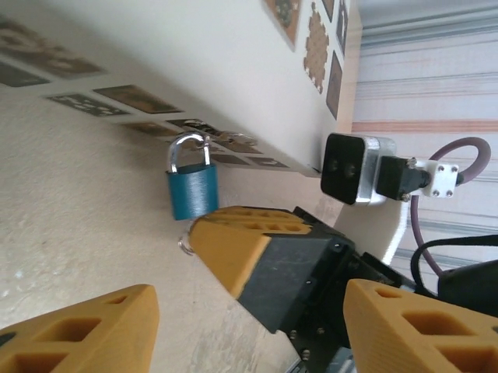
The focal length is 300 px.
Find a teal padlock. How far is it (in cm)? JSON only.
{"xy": [192, 183], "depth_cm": 14.4}
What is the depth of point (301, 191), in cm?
43.6
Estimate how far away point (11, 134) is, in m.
0.120
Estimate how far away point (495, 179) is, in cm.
62.6
